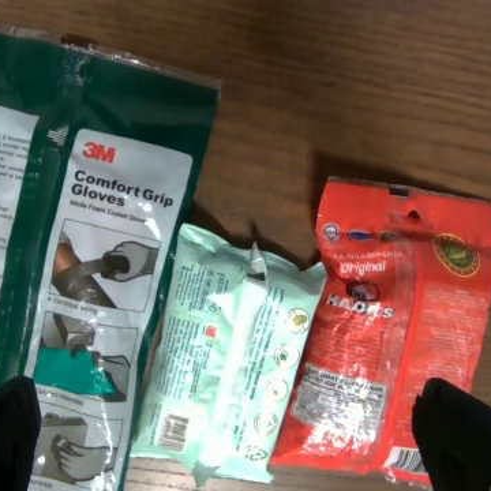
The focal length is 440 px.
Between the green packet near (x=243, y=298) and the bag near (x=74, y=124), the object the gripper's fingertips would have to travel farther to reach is the bag.
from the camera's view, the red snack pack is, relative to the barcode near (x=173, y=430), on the right.
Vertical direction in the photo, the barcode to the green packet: up.
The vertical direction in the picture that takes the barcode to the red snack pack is up.
